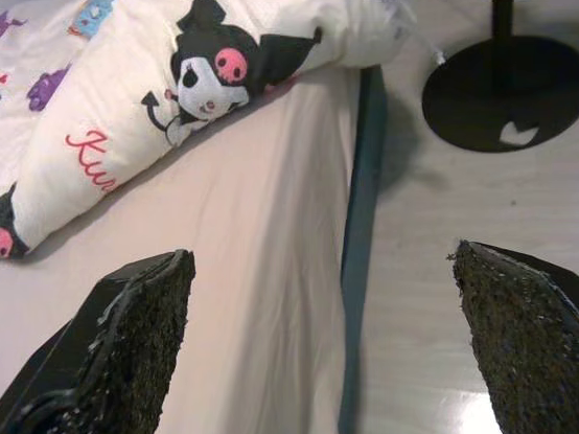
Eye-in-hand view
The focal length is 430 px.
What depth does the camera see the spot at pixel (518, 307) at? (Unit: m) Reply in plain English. About 0.078 m.
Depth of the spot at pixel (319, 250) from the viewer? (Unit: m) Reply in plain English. Close to 0.571 m.
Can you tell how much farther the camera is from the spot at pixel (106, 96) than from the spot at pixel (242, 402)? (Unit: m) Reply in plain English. The spot at pixel (106, 96) sits 0.125 m further back.
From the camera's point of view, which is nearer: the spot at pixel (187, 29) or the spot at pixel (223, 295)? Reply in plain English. The spot at pixel (223, 295).
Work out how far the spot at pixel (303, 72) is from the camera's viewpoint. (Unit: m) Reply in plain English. 0.568 m from the camera.
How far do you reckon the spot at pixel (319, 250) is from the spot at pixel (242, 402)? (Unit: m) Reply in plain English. Best guess: 0.231 m.
